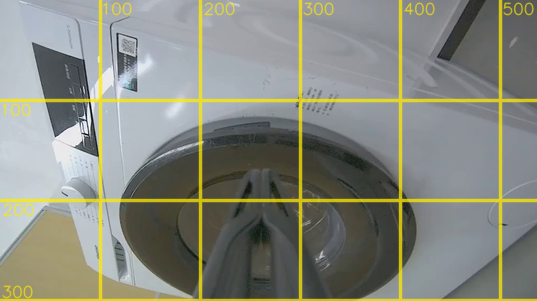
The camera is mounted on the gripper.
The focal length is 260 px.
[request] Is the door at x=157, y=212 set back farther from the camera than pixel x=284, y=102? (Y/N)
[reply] Y
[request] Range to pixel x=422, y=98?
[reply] 12.8in
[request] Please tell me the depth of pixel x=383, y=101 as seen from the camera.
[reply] 12.5in
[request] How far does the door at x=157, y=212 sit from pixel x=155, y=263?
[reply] 5.5in
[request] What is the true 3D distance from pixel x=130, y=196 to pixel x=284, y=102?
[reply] 10.3in
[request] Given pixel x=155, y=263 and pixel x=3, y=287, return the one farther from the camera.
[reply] pixel x=3, y=287
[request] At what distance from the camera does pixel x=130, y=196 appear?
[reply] 14.8in
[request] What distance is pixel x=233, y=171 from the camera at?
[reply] 13.8in
